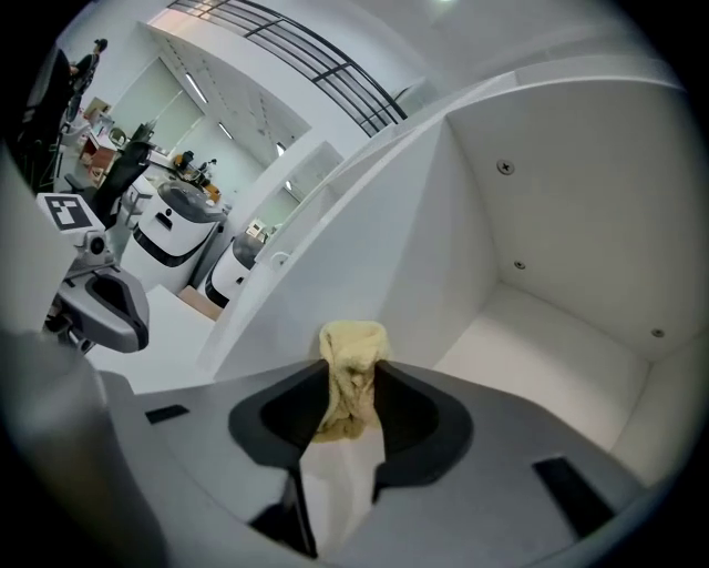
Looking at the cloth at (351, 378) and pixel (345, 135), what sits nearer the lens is the cloth at (351, 378).
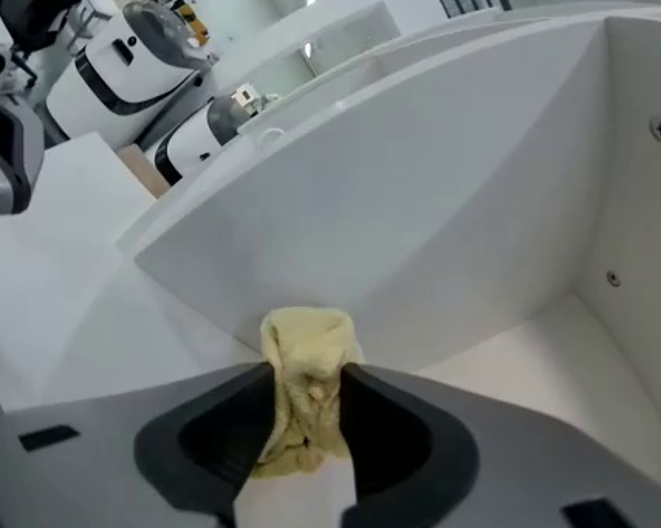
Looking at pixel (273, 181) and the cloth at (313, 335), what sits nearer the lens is pixel (273, 181).
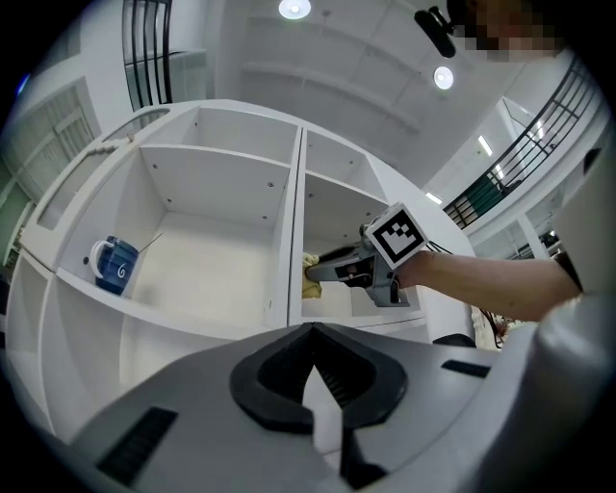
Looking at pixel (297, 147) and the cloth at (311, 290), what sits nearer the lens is the cloth at (311, 290).
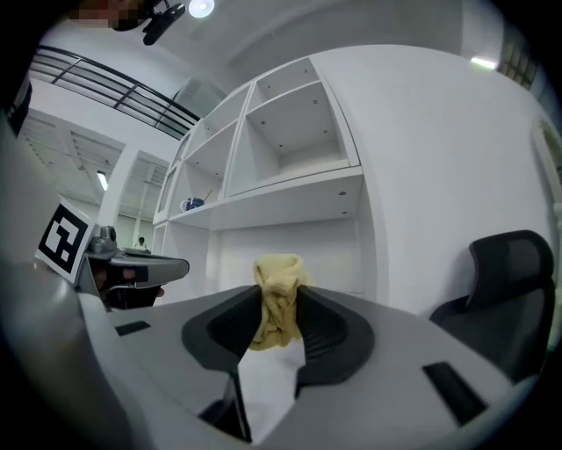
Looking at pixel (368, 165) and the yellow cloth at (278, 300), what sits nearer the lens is the yellow cloth at (278, 300).
